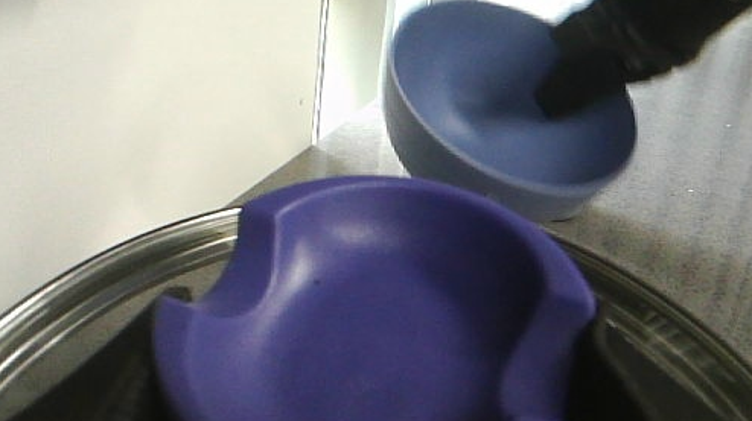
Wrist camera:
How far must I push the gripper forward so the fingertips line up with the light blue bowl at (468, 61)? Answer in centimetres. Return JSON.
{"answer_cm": 35.9}
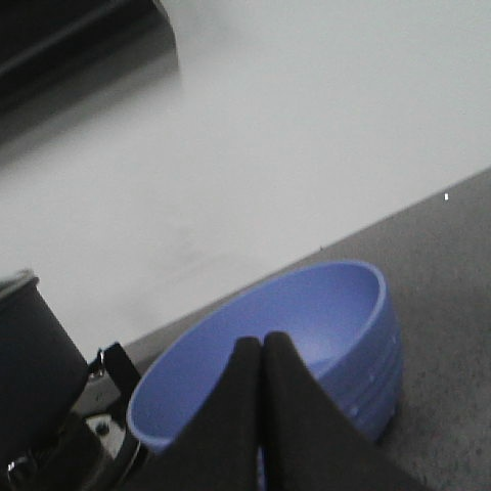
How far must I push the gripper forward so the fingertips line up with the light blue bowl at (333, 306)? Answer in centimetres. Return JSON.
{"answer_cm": 17.7}
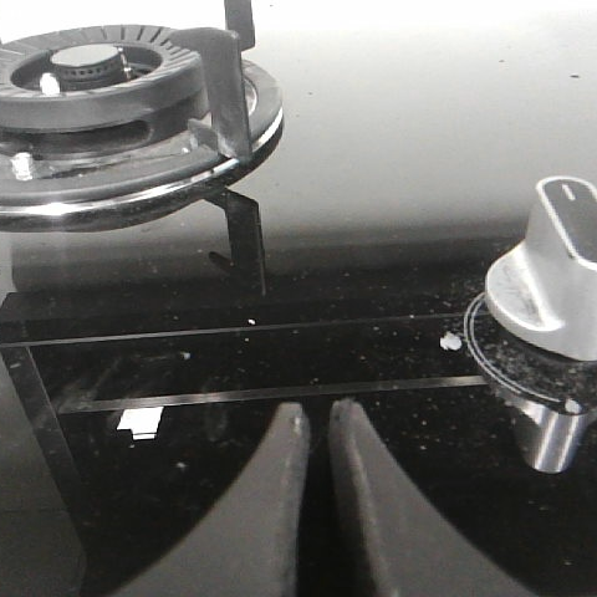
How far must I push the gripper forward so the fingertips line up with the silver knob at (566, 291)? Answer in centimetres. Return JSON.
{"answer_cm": 3.9}
